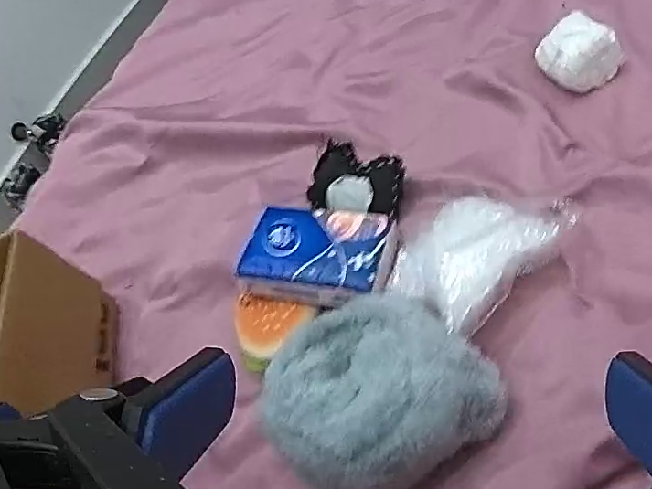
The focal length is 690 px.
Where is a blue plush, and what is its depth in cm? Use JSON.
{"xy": [371, 394], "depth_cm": 24.5}
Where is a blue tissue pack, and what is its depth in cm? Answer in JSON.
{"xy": [320, 258], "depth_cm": 32.9}
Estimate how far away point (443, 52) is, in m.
0.44
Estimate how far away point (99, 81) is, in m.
1.51
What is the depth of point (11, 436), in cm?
7.7
